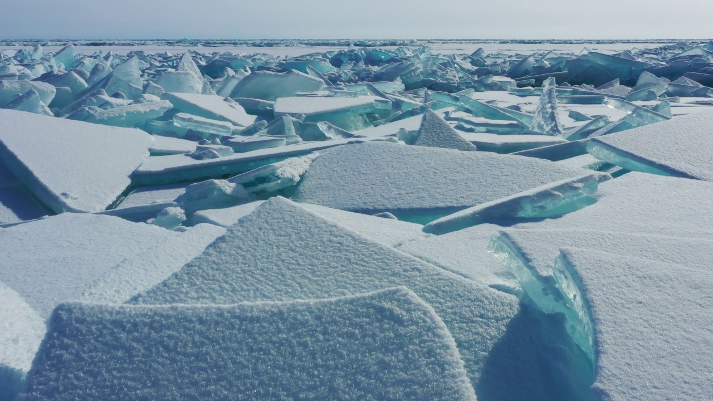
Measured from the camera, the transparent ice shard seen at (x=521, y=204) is 4.70 m away.
